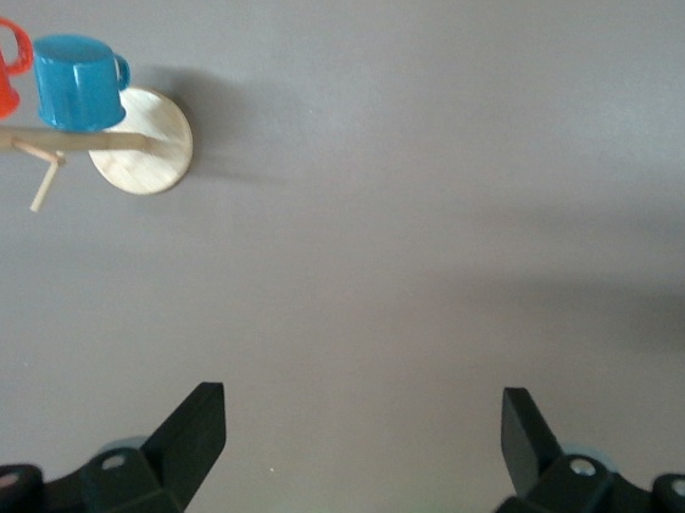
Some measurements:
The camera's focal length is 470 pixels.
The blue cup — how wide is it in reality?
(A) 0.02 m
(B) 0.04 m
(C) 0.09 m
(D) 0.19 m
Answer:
(C)
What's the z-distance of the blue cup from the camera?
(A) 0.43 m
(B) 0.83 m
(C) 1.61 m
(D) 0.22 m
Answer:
(A)
